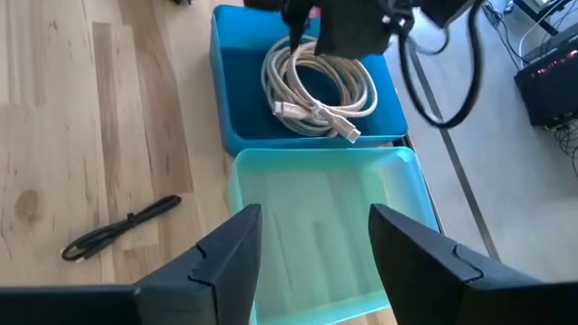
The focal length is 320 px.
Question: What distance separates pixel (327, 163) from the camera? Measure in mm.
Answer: 415

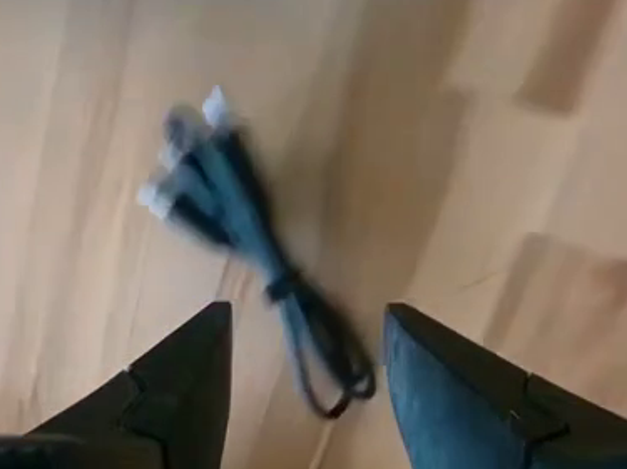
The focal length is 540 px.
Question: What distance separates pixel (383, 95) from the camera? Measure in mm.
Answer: 190

